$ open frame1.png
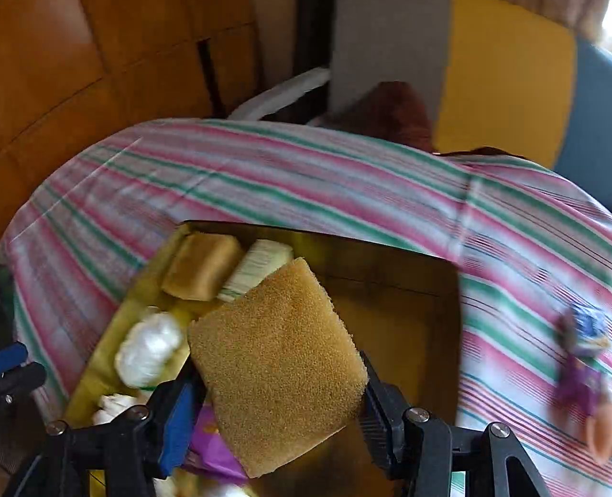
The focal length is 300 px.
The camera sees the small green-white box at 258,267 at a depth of 24.8 centimeters.
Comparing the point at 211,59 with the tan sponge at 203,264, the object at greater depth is the point at 211,59.
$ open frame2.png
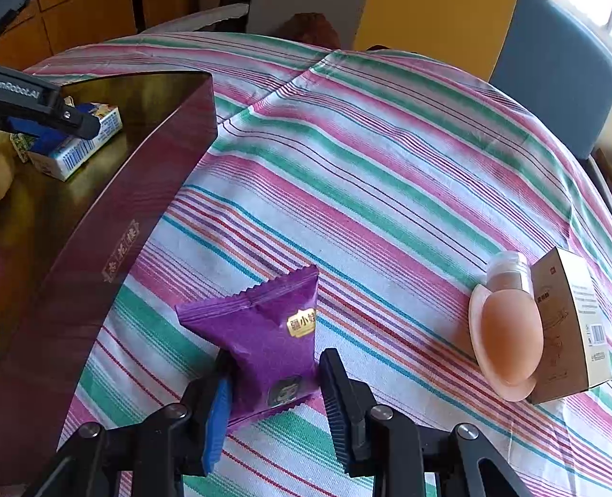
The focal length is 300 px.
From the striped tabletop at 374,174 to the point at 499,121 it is 19.7 centimeters.
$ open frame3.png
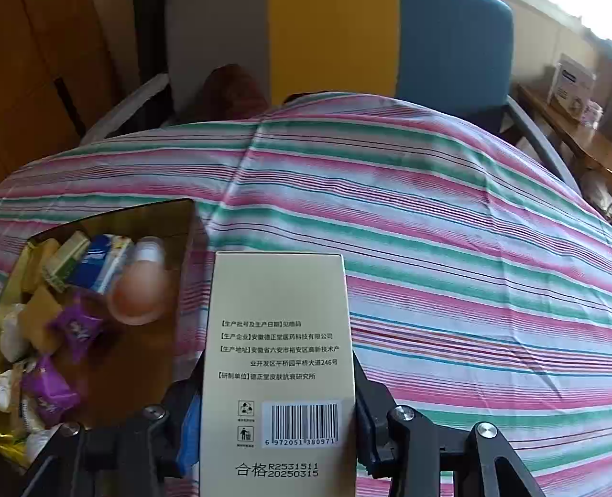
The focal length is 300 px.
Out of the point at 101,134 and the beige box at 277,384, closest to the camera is the beige box at 277,384.
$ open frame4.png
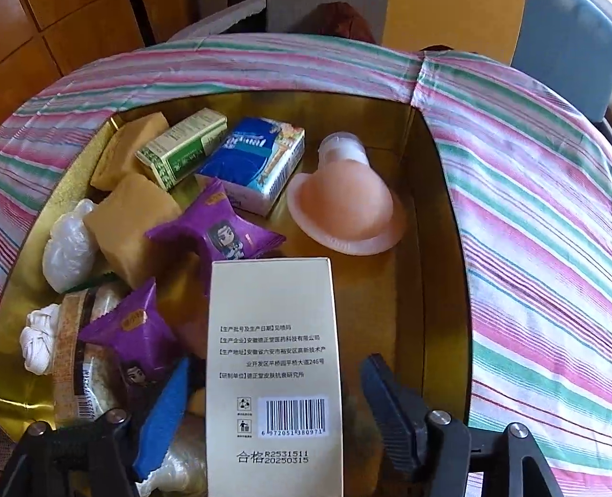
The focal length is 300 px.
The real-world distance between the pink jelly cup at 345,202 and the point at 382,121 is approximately 9.9 centimeters.
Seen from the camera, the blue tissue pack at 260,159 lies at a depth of 18.7 centimeters.
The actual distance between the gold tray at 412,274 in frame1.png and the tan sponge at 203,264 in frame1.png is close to 18.7 centimeters.
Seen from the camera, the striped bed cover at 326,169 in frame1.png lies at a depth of 40.6 centimeters.
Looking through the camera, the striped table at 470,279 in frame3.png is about 28.6 centimeters away.
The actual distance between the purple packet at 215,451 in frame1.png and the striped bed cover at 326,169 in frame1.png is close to 36.3 centimeters.
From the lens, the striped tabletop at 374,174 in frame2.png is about 21.5 centimeters away.
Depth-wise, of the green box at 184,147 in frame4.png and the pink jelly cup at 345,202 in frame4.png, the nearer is the pink jelly cup.
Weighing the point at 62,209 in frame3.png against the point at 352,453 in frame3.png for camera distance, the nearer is the point at 352,453 in frame3.png.
